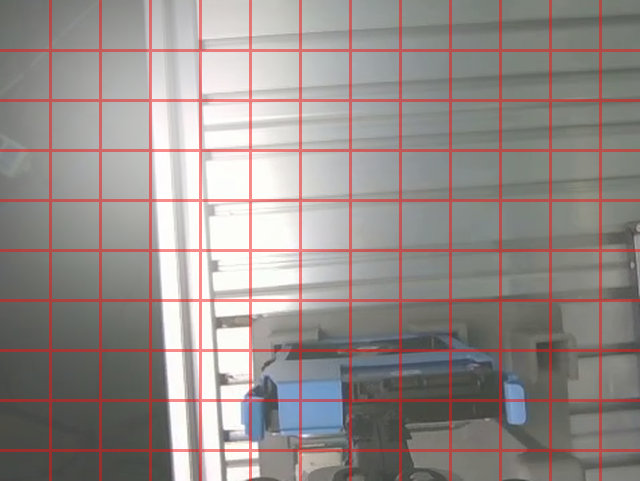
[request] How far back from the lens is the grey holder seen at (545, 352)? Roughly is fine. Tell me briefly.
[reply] Somewhere near 339mm.
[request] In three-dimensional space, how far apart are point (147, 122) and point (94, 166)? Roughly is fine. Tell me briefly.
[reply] Estimated: 155mm.
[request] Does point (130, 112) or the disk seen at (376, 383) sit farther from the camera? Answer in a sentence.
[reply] Point (130, 112) is further.
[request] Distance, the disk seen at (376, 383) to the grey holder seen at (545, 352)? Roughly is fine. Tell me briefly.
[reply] 175mm or so.
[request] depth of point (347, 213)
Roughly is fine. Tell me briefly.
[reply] Estimated at 374mm.
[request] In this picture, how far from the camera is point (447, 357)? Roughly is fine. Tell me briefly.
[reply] Roughly 250mm from the viewpoint.
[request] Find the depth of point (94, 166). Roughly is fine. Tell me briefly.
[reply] Depth: 1206mm.
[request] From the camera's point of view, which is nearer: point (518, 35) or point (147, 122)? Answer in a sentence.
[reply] It looks like point (518, 35) is nearer.
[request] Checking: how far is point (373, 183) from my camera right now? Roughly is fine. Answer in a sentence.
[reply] Its depth is about 375mm.
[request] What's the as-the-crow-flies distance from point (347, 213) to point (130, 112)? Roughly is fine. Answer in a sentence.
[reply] It's about 987mm.
